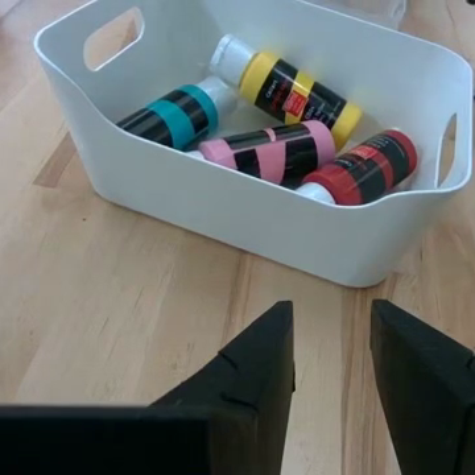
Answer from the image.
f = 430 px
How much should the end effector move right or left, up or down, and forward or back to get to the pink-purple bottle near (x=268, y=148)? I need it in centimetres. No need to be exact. Left by 3 centimetres, up by 2 centimetres and forward by 13 centimetres.
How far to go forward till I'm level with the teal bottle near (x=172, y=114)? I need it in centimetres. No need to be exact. 15 centimetres.
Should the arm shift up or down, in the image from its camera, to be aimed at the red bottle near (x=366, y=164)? Up.
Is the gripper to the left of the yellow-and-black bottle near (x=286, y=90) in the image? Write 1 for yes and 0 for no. 0
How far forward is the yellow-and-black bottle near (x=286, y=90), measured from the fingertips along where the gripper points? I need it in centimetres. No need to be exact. 18 centimetres.
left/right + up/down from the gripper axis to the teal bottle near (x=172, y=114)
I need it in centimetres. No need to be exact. Left by 8 centimetres and up by 4 centimetres.
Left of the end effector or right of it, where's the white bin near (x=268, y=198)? Left.
